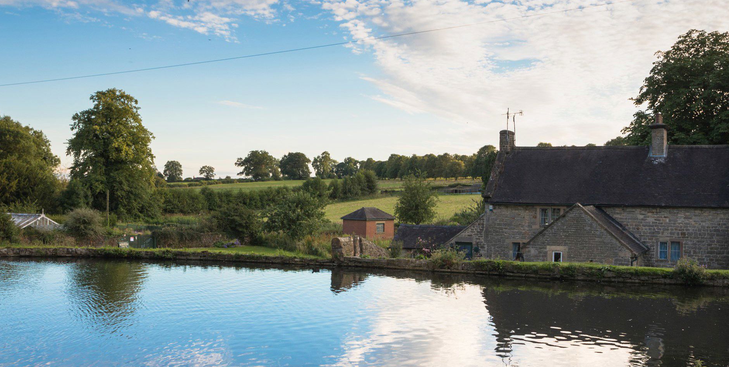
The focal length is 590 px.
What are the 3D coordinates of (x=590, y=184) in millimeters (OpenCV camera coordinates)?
(11704, 62, 29172)

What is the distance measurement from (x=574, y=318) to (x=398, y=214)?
3194 cm

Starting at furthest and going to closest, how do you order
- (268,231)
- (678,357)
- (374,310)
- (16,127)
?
(16,127)
(268,231)
(374,310)
(678,357)

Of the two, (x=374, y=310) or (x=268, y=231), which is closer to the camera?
(x=374, y=310)

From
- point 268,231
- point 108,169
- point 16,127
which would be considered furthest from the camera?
point 16,127

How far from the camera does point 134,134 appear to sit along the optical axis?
50139 millimetres

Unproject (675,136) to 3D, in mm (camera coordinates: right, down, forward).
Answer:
(18347, -2768, 32700)

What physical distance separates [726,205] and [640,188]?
3940 millimetres

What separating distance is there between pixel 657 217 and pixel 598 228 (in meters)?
3.85

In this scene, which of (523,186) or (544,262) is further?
(523,186)

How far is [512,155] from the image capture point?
107 feet

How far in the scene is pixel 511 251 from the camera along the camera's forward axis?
29.8 meters

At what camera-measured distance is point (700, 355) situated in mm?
11167

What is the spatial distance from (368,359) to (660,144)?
76.5 feet

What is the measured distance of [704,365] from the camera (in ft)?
34.4

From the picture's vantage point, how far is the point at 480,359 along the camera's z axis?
1162 centimetres

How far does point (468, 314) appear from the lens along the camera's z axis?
1618cm

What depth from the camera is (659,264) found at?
26642 mm

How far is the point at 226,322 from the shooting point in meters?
15.5

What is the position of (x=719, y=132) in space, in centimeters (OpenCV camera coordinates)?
(1993, -290, 3088)

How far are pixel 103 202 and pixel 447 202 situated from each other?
33.3 m

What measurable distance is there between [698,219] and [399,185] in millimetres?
51294

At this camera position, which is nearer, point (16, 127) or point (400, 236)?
point (400, 236)
